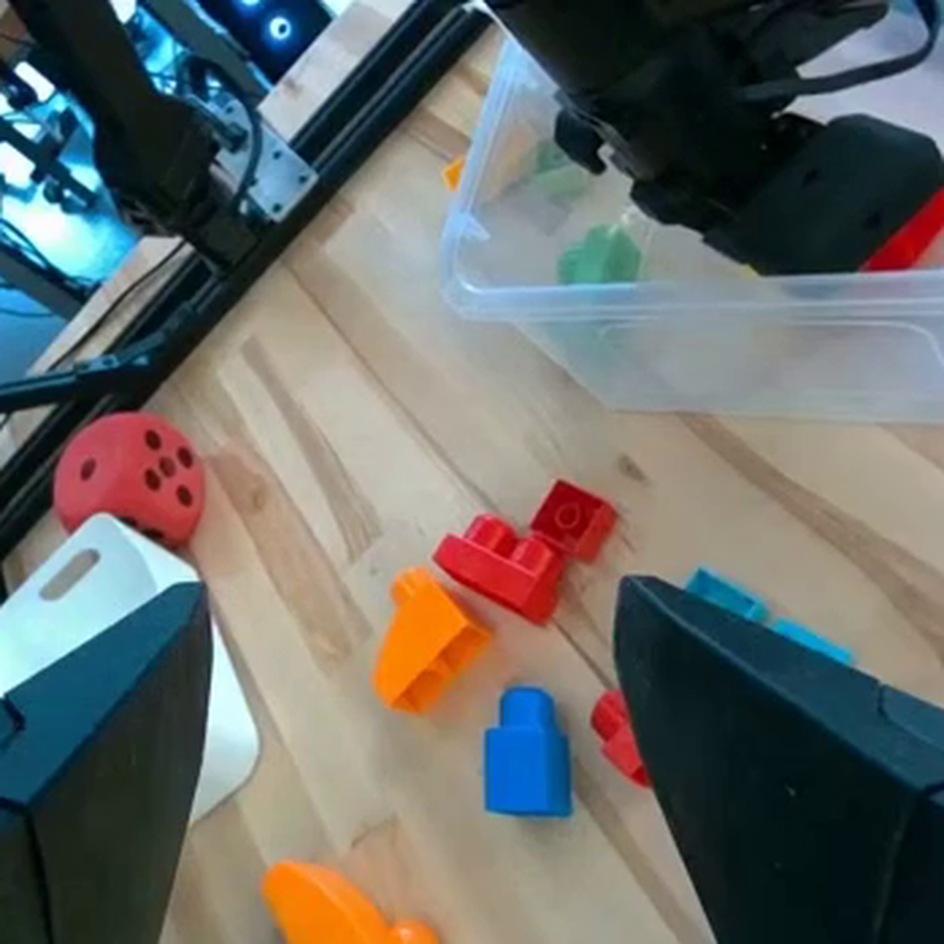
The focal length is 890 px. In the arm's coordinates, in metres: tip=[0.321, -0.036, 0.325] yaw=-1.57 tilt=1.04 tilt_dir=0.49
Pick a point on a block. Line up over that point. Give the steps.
Block: pixel (528, 791)
Spot straight below the gripper: (915, 859)
Error right in the picture ≈ -0.143 m
Error up in the picture ≈ 0.035 m
Picture right, in the arm's axes = (cos(yaw), sin(yaw)) = (cos(-1.57), sin(-1.57)) = (0.001, -1.000)
Picture up, in the arm's axes = (-sin(yaw), cos(yaw)) = (1.000, 0.001)
Move = error right × picture right + error up × picture up = -0.143 × (0.001, -1.000) + 0.035 × (1.000, 0.001) = (0.035, 0.143) m
New position = tip + move = (0.321, -0.036) + (0.035, 0.143) = (0.356, 0.107) m
Length of the move = √(0.035² + 0.143²) = 0.147 m
Lined up before moving (within 0.02 m)? 0.147 ≥ 0.02, so no
